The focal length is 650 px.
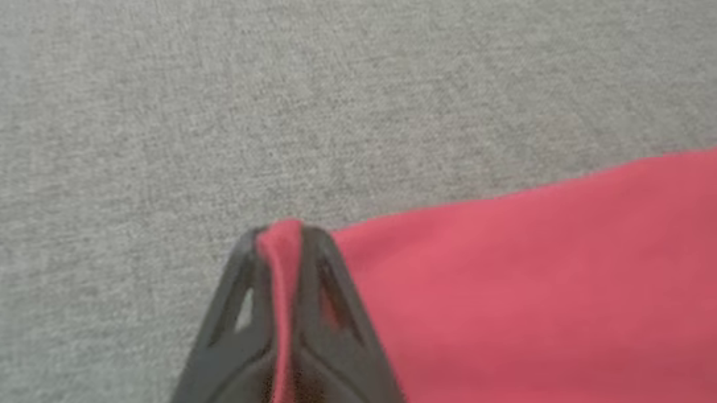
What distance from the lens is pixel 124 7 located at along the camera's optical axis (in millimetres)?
176

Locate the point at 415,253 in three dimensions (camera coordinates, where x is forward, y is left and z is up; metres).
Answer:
(0.123, -0.010, -0.010)

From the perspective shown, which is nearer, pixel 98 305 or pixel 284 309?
pixel 284 309

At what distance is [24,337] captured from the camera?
10.6 cm

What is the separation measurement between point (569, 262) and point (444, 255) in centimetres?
2.3

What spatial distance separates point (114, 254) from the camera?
0.119 metres

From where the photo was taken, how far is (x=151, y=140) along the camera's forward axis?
139 mm

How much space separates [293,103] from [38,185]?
0.059 meters

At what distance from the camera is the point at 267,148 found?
140 mm

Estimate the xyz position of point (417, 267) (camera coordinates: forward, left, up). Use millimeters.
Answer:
(121, -11, -12)

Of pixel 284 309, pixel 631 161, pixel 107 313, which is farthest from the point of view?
pixel 631 161

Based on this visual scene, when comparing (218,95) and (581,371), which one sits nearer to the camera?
(581,371)

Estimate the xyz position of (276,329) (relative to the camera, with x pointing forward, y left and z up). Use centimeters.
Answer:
(8.4, 1.1, -1.7)

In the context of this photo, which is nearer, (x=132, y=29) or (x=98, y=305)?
(x=98, y=305)

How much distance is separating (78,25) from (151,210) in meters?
0.073

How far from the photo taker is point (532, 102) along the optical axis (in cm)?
15.8

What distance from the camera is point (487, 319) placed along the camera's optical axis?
0.379ft

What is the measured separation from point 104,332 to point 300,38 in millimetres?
93

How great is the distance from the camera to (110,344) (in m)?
0.107

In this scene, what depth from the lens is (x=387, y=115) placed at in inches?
5.92

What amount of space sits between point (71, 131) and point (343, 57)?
2.70 inches

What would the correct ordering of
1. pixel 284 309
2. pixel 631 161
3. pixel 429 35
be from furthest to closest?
pixel 429 35 → pixel 631 161 → pixel 284 309
